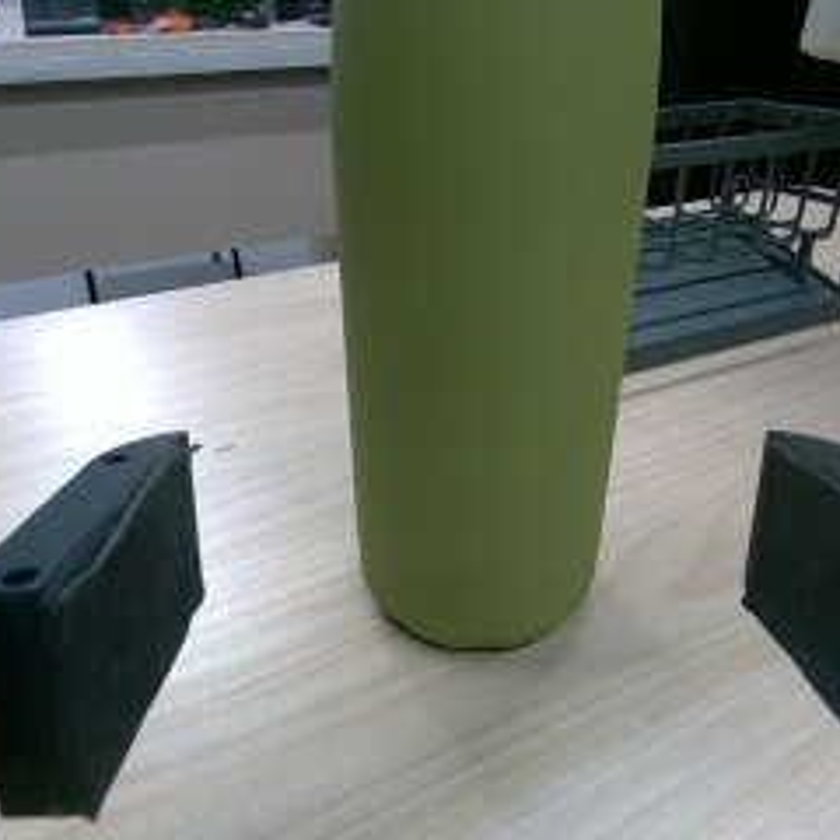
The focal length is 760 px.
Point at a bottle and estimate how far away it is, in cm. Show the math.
Location: (488, 316)
Endpoints: (344, 325), (628, 325)
Span in pixels = 628 − 344 = 284 px
Real span ≈ 6.7 cm
Distance = focal length × real span / span in pixels = 760 × 6.7 / 284 = 17.9 cm
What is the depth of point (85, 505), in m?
0.079
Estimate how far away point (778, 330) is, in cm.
40.8
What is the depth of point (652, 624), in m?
0.225
